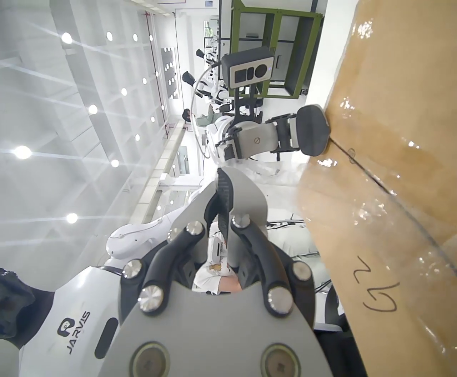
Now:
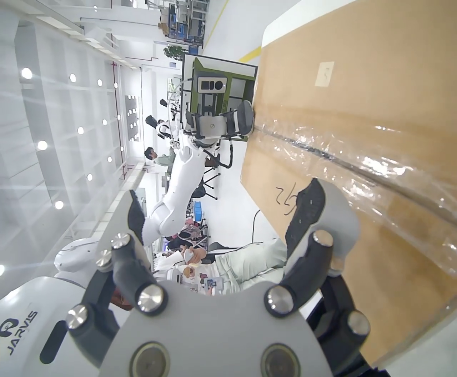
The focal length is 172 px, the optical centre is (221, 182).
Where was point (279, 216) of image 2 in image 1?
[352, 301]
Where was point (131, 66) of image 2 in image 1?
[164, 13]
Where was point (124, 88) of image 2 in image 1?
[160, 40]
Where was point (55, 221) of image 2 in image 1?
[114, 177]
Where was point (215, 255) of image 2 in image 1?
hidden
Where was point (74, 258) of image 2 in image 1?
[122, 247]
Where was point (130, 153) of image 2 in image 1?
[170, 111]
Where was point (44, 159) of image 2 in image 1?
[97, 122]
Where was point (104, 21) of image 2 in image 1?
out of view
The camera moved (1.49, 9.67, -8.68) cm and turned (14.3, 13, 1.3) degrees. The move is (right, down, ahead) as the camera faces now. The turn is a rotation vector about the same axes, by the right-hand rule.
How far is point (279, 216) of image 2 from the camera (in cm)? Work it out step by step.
Same point in image 1: (352, 301)
Lens distortion: too large to triangulate
Estimated depth ≈ 22.5 cm
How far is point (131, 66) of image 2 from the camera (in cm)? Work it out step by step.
Same point in image 1: (164, 13)
Lens distortion: too large to triangulate
Estimated depth ≈ 559.9 cm
